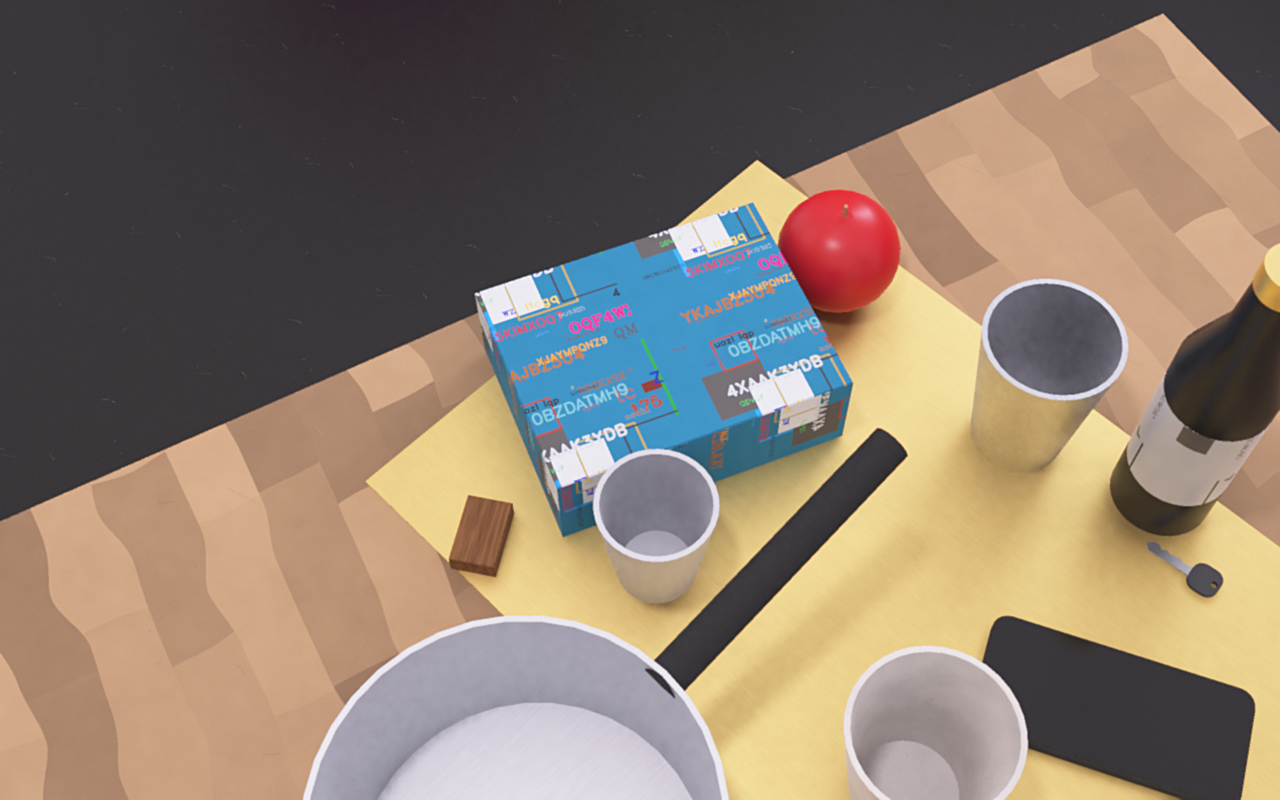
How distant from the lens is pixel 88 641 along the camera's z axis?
885 mm

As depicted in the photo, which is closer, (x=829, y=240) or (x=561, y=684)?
(x=561, y=684)

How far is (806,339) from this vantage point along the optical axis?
0.908m

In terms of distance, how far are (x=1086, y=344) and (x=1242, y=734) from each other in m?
0.233

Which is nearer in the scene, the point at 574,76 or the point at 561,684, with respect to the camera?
the point at 561,684

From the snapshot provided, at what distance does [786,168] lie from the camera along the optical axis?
1905 millimetres

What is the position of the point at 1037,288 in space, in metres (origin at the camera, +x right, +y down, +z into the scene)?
(0.228, -0.064, 0.878)

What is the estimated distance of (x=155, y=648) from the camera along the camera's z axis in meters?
0.882

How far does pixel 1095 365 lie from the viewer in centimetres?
89.0

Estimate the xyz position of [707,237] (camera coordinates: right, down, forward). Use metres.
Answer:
(0.042, -0.100, 0.947)

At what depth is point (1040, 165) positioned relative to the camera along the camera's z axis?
1057mm

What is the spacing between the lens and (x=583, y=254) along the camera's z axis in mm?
1840

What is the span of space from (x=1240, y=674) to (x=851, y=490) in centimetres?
27.3

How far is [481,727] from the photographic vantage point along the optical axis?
33.50 inches

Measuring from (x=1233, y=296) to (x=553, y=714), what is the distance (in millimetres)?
519

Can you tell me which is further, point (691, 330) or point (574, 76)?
point (574, 76)

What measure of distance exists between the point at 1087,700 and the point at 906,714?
11.0cm
